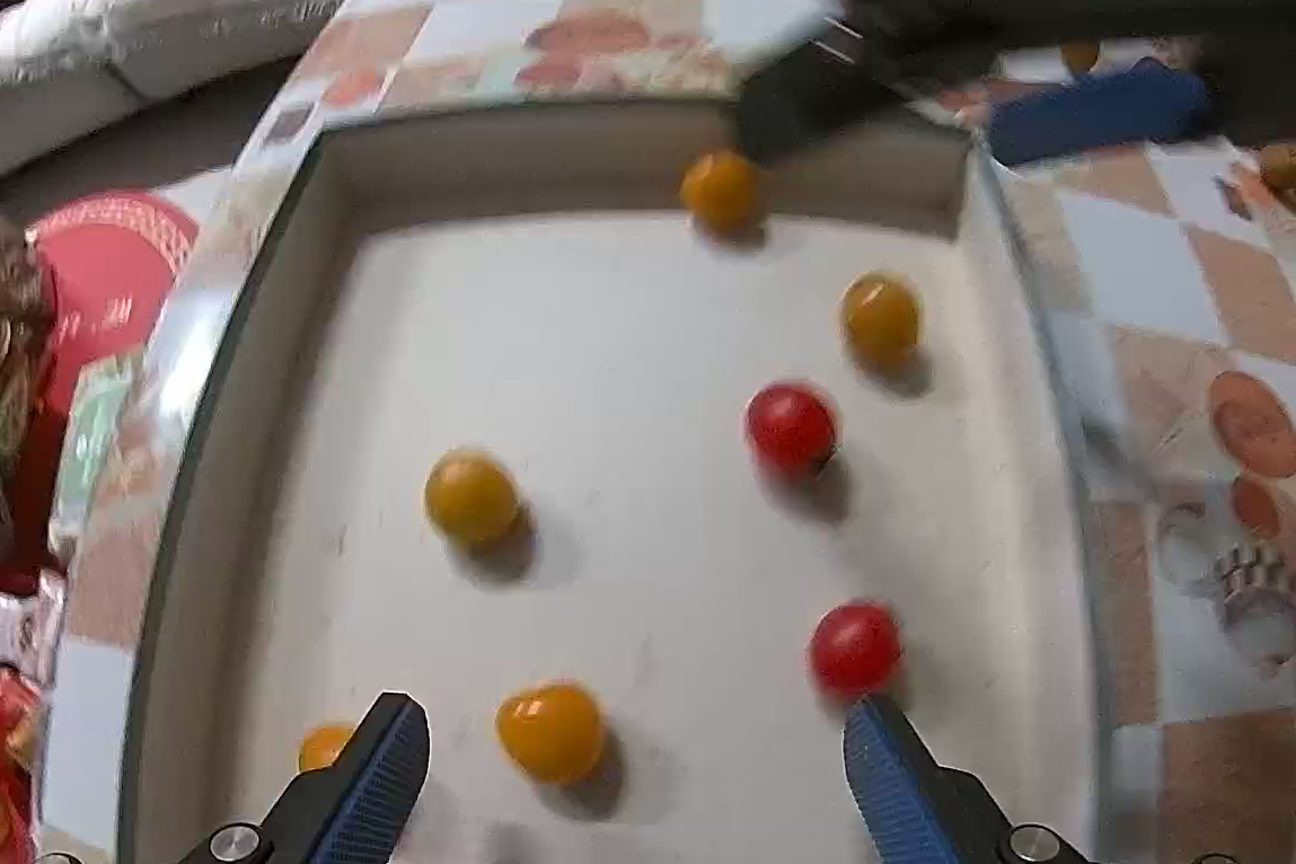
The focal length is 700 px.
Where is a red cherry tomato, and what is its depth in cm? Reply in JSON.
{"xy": [787, 417], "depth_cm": 15.1}
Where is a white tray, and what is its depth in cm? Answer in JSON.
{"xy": [500, 280], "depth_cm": 19.4}
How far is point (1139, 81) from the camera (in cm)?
9.0
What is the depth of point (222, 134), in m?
1.045
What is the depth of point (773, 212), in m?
0.198
